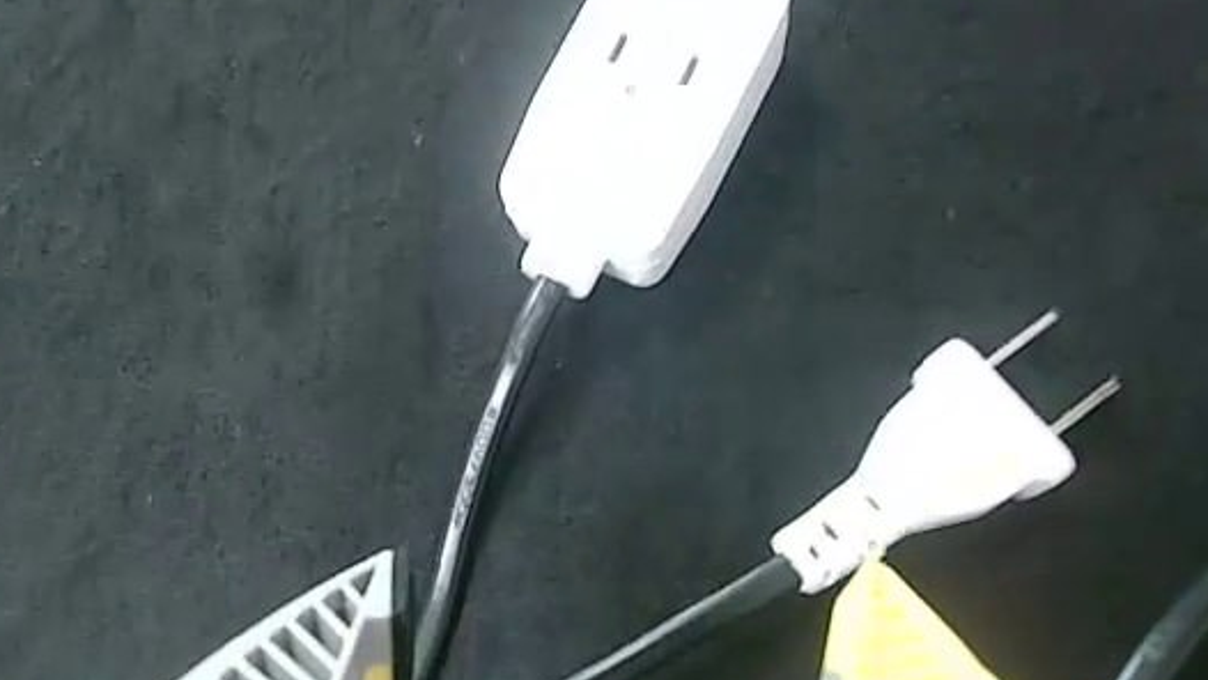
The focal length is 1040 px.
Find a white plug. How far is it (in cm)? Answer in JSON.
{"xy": [653, 88], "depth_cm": 16.0}
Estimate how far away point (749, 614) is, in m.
0.158
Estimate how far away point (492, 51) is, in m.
0.188
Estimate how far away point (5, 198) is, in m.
0.202
